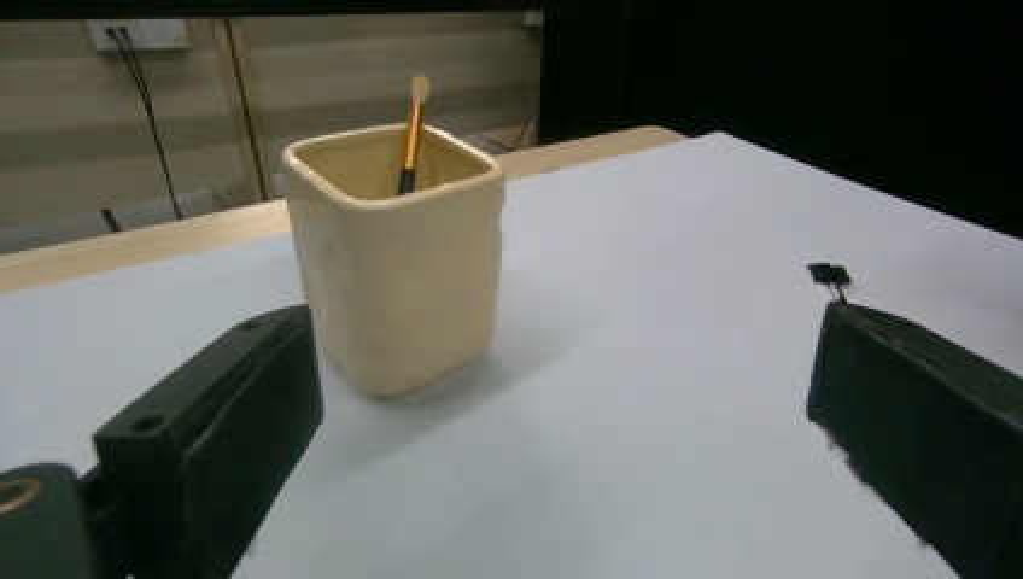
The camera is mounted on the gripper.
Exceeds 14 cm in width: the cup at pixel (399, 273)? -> No.
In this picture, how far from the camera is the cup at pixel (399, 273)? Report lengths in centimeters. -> The cup at pixel (399, 273) has a depth from the camera of 21.7 cm.
